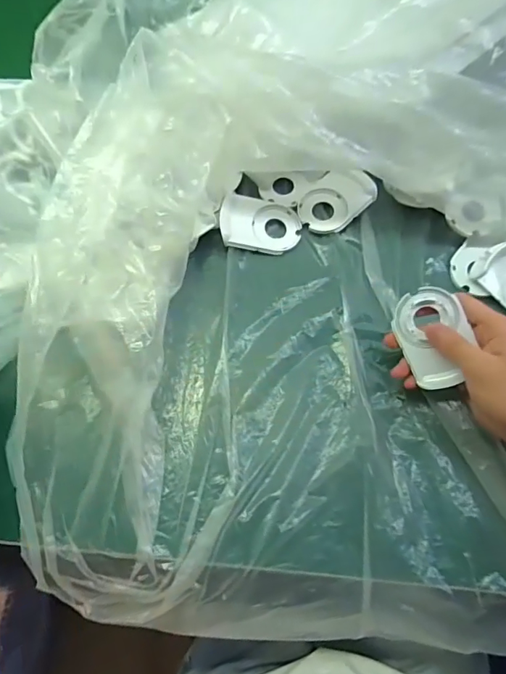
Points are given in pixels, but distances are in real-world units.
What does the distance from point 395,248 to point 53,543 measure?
414mm

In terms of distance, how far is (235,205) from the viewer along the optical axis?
1.556 feet

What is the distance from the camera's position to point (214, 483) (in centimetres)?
37.9

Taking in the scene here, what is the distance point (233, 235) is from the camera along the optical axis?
1.526 ft

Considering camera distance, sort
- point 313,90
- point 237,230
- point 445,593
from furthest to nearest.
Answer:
1. point 237,230
2. point 313,90
3. point 445,593

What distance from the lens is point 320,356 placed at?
0.43 metres

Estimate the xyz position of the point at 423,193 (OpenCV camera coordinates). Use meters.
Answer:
(0.168, -0.141, 0.453)

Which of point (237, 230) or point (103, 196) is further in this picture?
point (237, 230)

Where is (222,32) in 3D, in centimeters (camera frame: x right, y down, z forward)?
(-2.7, -27.3, 41.6)

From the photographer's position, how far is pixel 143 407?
0.38m

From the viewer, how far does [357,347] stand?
0.42 m

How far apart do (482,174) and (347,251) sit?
14.5 cm

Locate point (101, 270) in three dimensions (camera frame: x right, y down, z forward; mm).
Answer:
(-130, -57, 394)

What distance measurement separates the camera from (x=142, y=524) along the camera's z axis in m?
0.36

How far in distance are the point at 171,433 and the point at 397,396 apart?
20.4 cm

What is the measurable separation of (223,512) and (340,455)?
4.17 inches

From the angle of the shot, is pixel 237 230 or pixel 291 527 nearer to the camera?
pixel 291 527

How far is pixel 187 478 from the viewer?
1.252 ft

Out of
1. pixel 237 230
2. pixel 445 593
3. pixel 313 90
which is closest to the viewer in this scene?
pixel 445 593

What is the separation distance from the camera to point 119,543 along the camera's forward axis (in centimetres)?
35.6

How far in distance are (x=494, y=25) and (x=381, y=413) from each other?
0.36 m

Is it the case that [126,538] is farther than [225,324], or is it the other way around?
[225,324]

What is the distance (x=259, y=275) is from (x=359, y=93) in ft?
0.60
